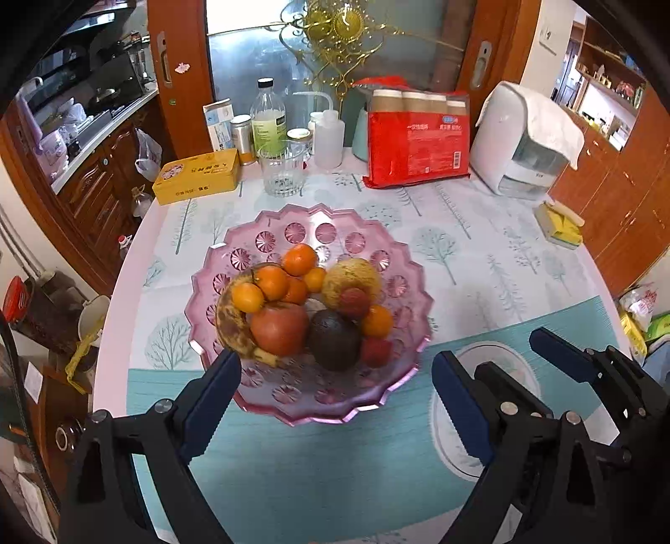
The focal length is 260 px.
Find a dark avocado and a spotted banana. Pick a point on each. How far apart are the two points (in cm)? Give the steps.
Dark avocado: at (335, 339), depth ~ 25.7 cm
Spotted banana: at (228, 318), depth ~ 25.4 cm
Gap in the image plane ~ 11.4 cm
Depth gap = 25.7 - 25.4 = 0.3 cm
Distance = sqrt(gap in the image plane**2 + depth gap**2) = sqrt(11.4**2 + 0.3**2) = 11.4 cm
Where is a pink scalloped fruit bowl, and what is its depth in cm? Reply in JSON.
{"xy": [293, 226], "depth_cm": 35.4}
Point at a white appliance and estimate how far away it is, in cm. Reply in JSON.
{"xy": [523, 147], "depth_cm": 40.5}
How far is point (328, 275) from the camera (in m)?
0.303
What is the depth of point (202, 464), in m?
0.219
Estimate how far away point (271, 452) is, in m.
0.240
